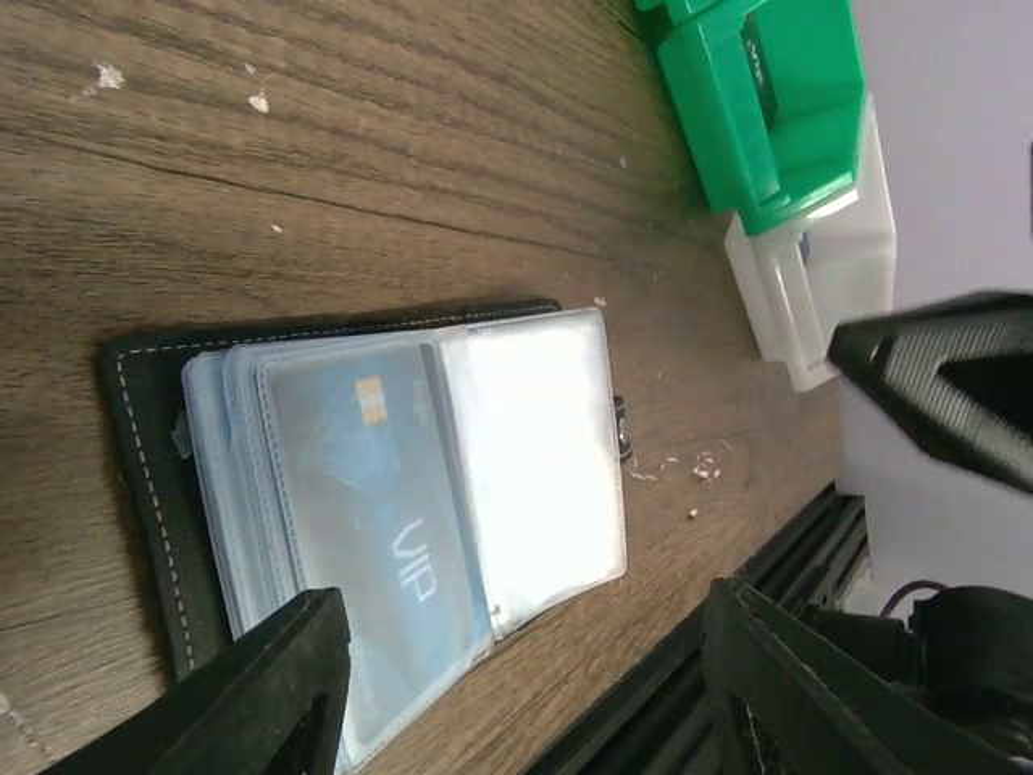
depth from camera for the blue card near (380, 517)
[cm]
Along the camera's viewing axis, the blue card near (380, 517) is 15.2 cm out.
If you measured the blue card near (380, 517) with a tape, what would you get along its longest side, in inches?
The true length of the blue card near (380, 517), not its pixel size, is 3.6 in.
